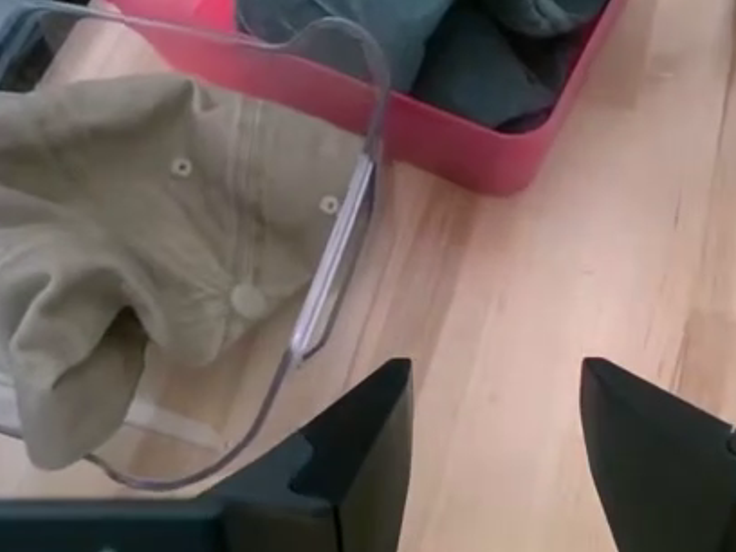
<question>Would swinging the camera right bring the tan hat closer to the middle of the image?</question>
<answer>No.</answer>
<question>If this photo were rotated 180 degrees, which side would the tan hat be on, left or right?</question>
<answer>Right.</answer>
